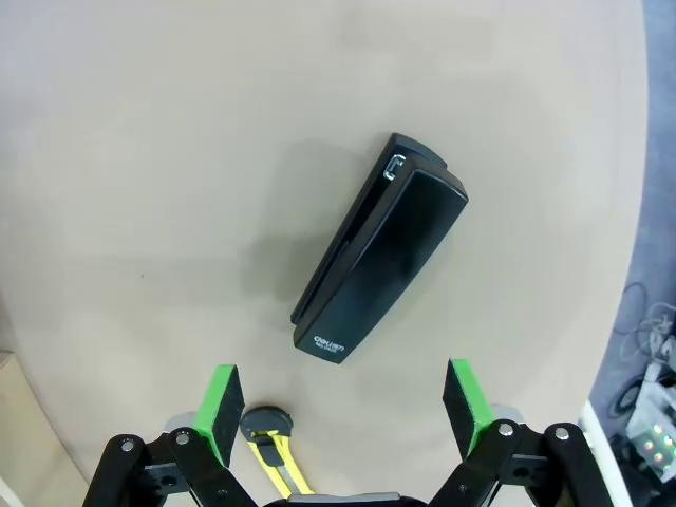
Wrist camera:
[request] Work out how far the stapler at pixel [380, 248] is from the camera's viewpoint. Give it in meters.
[reply] Roughly 0.158 m
[request] Would you say the surface at [277, 224] sits under 0.084 m away from the camera? (Y/N)
[reply] N
[request] Please tell me the depth of the surface at [467, 298] as seen from the camera. Give it in meters.
[reply] Roughly 0.224 m
[request] Tell me the distance between the surface at [62, 475] and the stapler at pixel [380, 248]. Give it in meters.
[reply] Roughly 0.356 m
